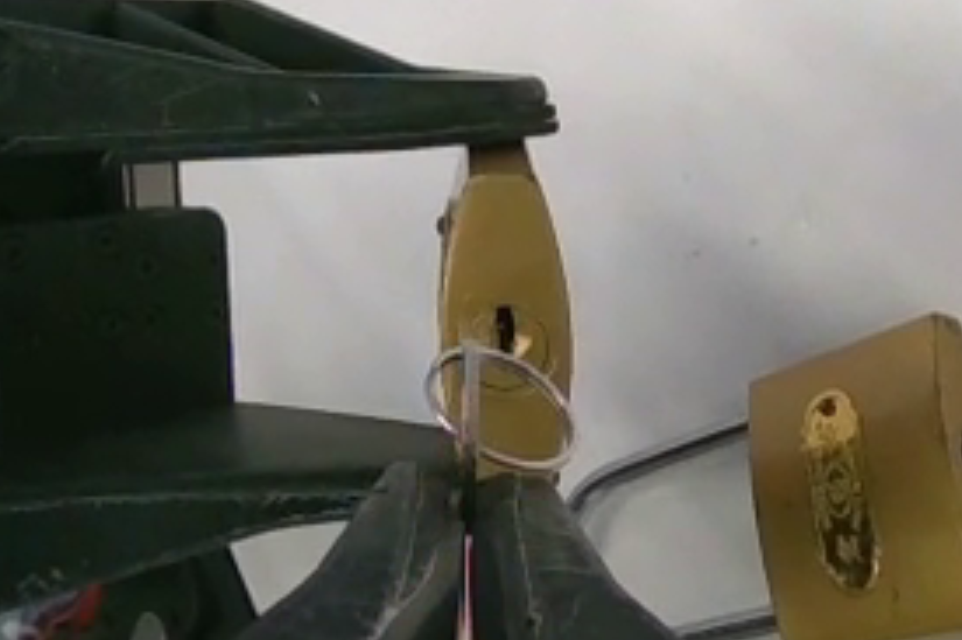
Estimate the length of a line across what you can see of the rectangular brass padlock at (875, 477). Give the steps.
Actual span ≈ 5.5 cm
Edges: (853, 343), (903, 639)
Apparent span = √((903 - 853)² + (639 - 343)²) = 300 px
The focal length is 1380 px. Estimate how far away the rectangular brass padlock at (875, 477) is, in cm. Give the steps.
Distance from the camera = focal length · actual span / apparent span = 1380 · 5.5 / 300 = 25.3 cm
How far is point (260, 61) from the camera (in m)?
0.220
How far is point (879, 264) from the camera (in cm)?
27.5
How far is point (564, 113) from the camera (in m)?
0.362
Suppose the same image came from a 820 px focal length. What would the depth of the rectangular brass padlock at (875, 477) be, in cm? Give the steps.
Distance from the camera = focal length · actual span / apparent span = 820 · 5.5 / 300 = 15.0 cm
